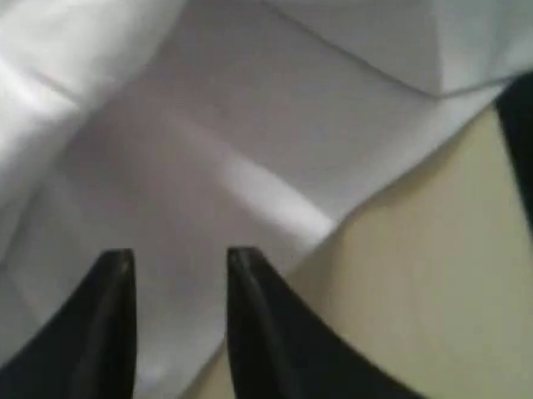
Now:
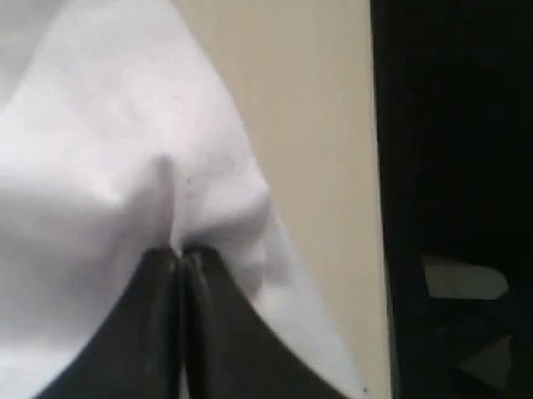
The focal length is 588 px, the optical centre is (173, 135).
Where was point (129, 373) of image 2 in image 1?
on the gripper
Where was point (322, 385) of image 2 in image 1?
on the gripper
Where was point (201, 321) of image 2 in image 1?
on the gripper
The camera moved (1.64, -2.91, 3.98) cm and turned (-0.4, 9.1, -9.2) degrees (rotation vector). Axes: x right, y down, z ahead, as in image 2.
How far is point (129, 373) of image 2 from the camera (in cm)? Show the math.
In image 1: it moves with the camera, so can't triangulate
Depth ≈ 7.4 cm
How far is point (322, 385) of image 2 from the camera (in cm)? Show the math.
In image 1: it moves with the camera, so can't triangulate
Depth ≈ 7.1 cm
